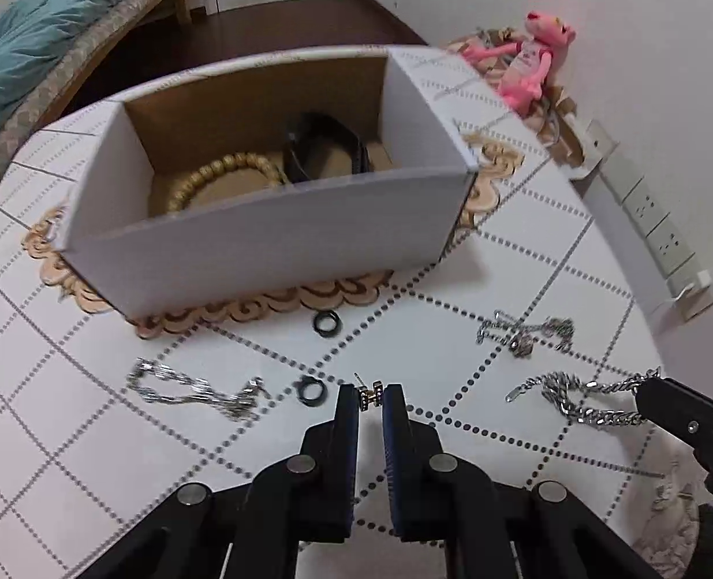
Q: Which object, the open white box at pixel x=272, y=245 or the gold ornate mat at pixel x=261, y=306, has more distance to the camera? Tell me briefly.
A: The gold ornate mat lies farther out.
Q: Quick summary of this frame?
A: A black gripper holds a tiny metallic piece above a table with chains, black rings and an open box containing a beaded bracelet and a black band.
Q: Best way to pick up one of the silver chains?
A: Pinch it gently near one end and lift slowly so it doesn't tangle or snag.
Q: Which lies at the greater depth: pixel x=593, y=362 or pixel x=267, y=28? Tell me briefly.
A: Pixel x=267, y=28 is farther.
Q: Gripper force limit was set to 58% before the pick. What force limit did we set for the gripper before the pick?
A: It was set to 58%.
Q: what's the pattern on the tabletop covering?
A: Crisscrossing dotted diamond lines
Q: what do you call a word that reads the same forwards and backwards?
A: A palindrome
